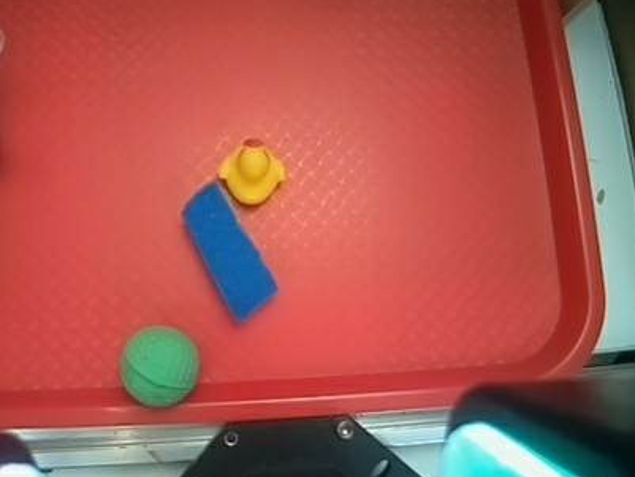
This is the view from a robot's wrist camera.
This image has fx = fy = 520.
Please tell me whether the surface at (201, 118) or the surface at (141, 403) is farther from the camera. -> The surface at (201, 118)
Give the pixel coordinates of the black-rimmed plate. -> The camera can't see the black-rimmed plate from here.
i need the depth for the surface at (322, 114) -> 31.3 cm
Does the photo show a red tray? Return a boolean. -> True
